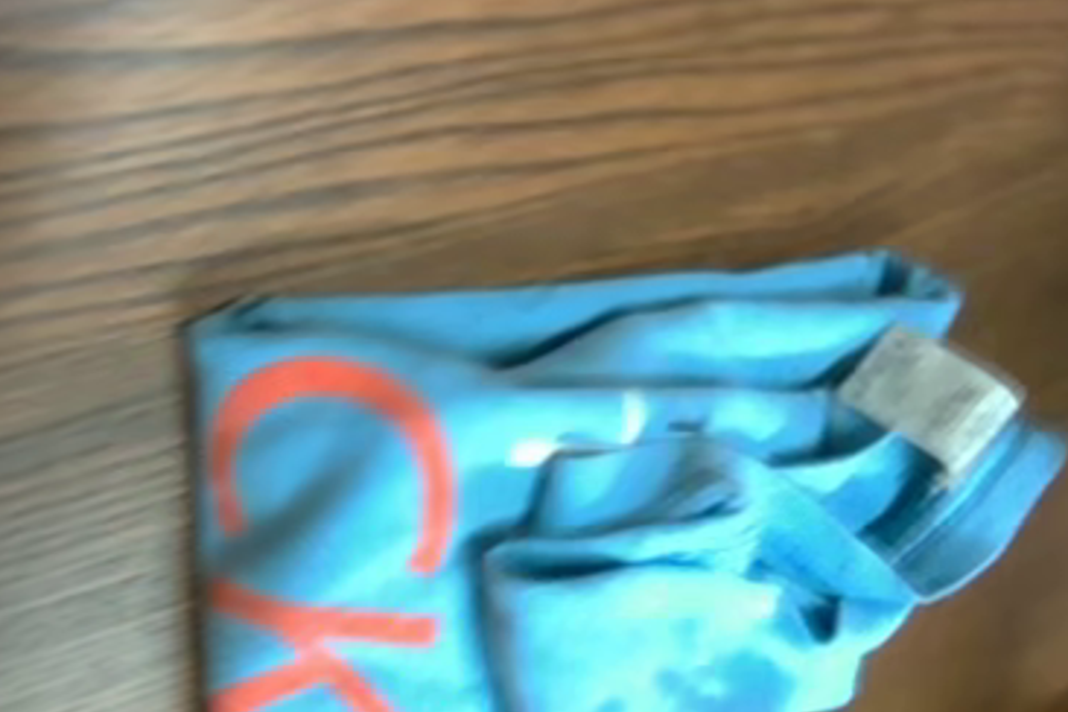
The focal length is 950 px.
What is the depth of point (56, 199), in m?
0.185
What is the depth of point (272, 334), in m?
0.199
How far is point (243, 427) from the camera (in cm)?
20.1
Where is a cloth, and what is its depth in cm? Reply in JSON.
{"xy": [576, 547], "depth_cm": 20.1}
